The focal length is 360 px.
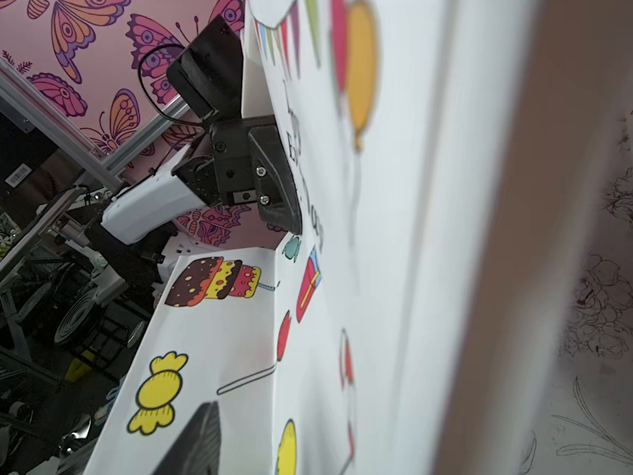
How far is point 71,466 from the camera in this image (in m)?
0.81

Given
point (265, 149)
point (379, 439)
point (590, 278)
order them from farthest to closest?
1. point (590, 278)
2. point (265, 149)
3. point (379, 439)

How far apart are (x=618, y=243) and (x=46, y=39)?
2.969ft

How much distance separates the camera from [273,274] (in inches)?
9.02

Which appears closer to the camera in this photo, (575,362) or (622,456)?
(622,456)

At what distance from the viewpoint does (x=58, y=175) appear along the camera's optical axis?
78.5 cm

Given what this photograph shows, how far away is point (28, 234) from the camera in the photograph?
737 millimetres

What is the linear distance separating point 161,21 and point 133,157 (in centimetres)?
24.4

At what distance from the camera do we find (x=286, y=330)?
169mm

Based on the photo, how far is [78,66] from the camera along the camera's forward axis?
60.9 centimetres

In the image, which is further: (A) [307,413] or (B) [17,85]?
(B) [17,85]

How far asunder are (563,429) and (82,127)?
84.9cm

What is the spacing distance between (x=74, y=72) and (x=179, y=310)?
1.980 ft

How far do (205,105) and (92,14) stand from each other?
449 millimetres

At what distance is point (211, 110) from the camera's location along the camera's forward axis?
31.5 cm

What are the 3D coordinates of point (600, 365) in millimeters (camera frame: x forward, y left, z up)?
(409, -301, -126)

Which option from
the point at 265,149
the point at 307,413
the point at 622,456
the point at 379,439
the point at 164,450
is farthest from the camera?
the point at 622,456

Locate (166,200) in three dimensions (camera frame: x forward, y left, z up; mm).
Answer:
(407, 174, 41)

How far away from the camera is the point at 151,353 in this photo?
0.21 m

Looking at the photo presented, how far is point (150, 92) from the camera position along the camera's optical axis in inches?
25.75

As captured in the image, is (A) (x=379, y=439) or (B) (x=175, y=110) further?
(B) (x=175, y=110)

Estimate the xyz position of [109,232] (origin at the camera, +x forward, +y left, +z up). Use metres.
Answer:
(0.467, 0.277, 0.007)

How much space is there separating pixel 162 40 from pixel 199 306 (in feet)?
1.85
